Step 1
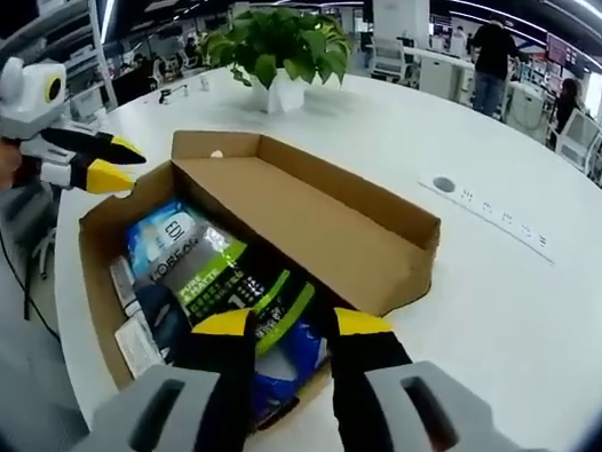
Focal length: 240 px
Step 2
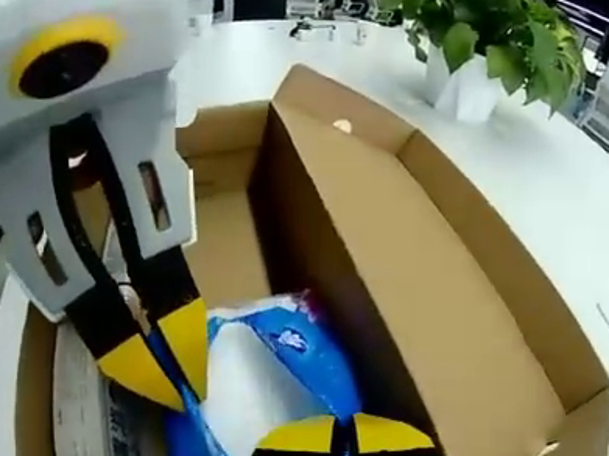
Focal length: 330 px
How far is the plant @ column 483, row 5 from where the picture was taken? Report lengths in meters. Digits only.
0.340
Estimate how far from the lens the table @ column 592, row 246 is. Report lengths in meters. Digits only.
0.292
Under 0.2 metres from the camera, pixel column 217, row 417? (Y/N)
Y
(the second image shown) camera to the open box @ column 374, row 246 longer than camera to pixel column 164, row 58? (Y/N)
Y
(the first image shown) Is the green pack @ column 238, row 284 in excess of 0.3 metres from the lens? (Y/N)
N
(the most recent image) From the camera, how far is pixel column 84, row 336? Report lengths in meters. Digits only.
0.093
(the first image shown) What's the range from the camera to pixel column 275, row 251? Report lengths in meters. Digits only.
0.174
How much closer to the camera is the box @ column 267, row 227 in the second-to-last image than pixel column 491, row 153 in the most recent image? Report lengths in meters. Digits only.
0.236
